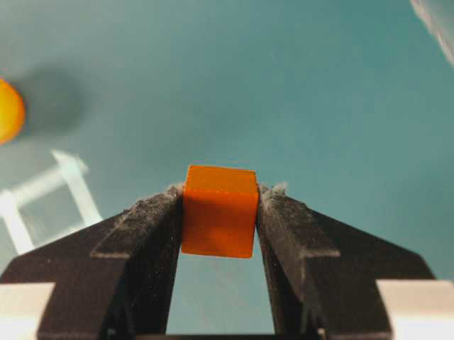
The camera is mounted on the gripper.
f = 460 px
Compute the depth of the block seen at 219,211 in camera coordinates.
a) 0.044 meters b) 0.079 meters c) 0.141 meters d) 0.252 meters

c)

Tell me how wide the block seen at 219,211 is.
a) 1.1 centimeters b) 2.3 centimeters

b)

